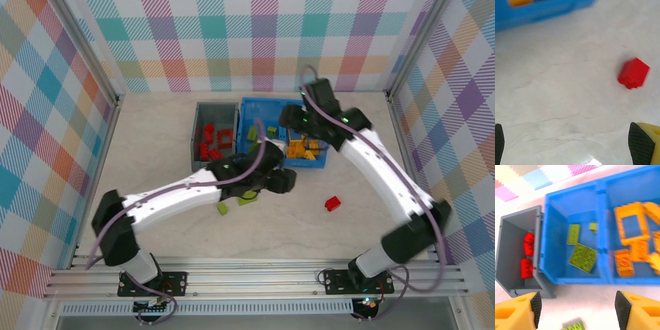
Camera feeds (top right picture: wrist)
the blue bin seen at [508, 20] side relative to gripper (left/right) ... Left.
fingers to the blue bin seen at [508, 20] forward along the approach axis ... 17.7 cm.
